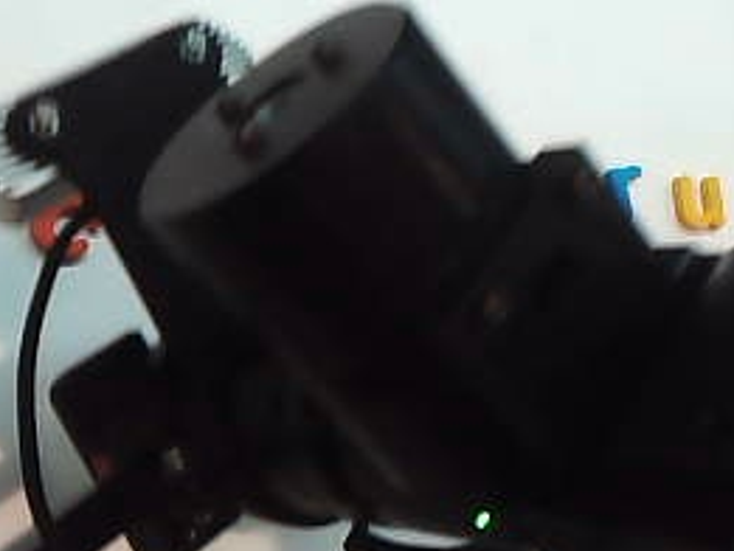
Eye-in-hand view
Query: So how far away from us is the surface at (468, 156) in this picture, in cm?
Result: 21.4
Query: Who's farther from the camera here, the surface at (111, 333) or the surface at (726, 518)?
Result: surface at (111, 333)
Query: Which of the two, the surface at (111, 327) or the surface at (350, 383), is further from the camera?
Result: surface at (111, 327)
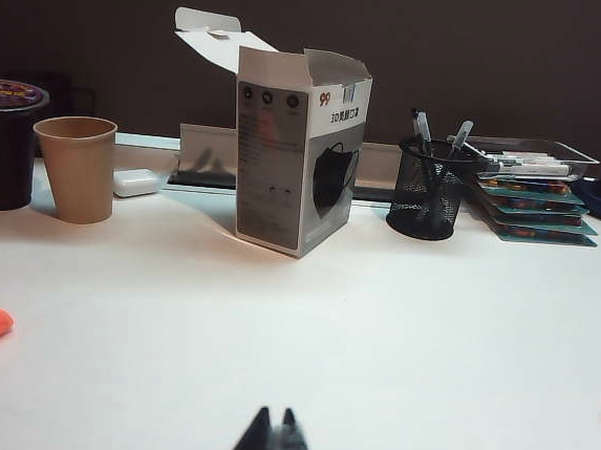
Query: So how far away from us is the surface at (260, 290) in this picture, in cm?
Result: 42.7
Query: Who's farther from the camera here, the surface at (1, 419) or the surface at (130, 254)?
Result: surface at (130, 254)
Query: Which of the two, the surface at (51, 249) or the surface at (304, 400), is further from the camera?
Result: surface at (51, 249)
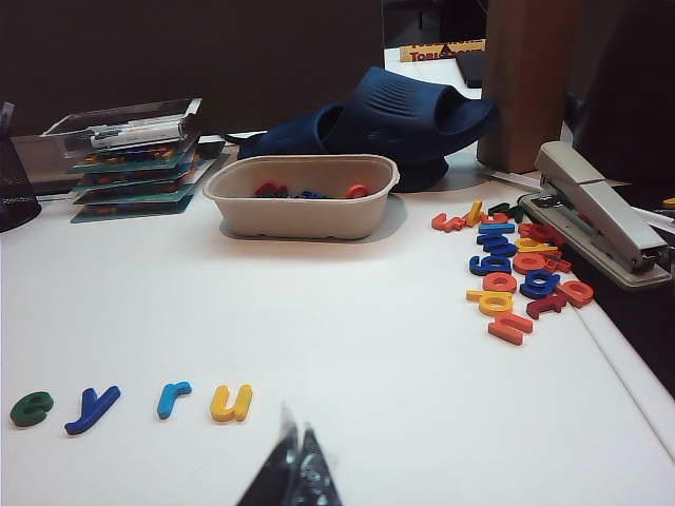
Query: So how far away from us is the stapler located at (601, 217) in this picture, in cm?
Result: 37.2
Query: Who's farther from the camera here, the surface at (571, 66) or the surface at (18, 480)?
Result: surface at (571, 66)
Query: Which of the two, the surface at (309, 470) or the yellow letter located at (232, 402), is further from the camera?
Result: yellow letter located at (232, 402)
